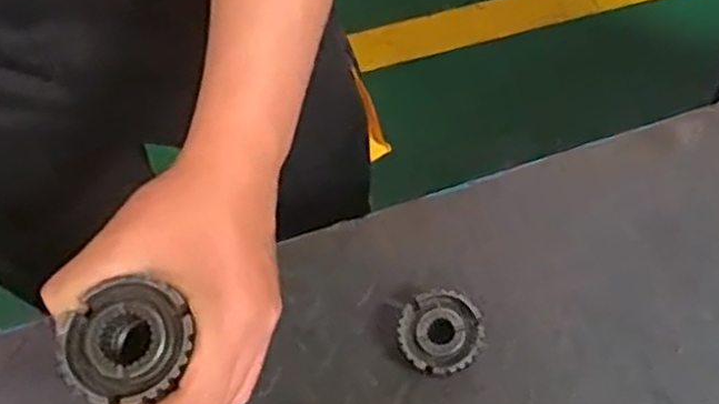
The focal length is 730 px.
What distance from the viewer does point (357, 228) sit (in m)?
0.544

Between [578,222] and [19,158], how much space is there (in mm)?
389

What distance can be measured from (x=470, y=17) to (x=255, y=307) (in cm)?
121.2

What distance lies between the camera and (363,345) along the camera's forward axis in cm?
51.4

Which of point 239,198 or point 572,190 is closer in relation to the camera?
point 239,198

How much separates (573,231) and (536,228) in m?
0.029

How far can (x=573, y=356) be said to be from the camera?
0.489 m

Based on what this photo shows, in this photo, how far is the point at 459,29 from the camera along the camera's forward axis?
146.4 cm

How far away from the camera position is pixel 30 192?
0.561m

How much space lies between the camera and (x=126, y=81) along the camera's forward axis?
501mm

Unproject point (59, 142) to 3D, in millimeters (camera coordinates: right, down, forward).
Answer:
(-196, -37, 531)

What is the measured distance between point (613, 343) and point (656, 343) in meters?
0.030

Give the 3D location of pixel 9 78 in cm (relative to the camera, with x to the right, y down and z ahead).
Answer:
(-20.7, -7.3, 48.9)

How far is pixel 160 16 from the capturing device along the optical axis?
19.34 inches

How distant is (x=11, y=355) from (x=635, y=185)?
0.463 m

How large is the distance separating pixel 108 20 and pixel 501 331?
0.318 m

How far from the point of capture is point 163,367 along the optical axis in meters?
0.328

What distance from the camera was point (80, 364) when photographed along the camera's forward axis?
1.108 ft

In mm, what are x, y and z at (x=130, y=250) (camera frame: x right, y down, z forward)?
(-100, 23, 346)
